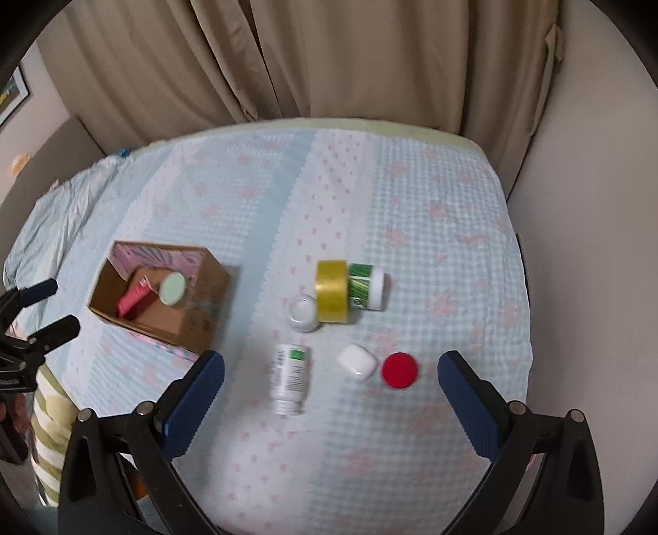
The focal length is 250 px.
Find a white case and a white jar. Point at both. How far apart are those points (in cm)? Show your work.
White case: at (358, 361), depth ≈ 35.6 cm
White jar: at (303, 313), depth ≈ 38.9 cm
Difference in the image plane ≈ 10.7 cm
Depth difference = 38.9 − 35.6 = 3.3 cm
Straight-line distance = √(difference in the image plane² + depth difference²) = √(10.7² + 3.3²) = 11.2 cm
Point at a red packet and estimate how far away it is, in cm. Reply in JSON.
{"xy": [132, 298], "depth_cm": 41.6}
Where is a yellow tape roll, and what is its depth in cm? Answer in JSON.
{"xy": [332, 290], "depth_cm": 33.6}
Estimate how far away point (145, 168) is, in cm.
71.5
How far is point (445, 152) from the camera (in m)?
0.56
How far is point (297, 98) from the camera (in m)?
0.70
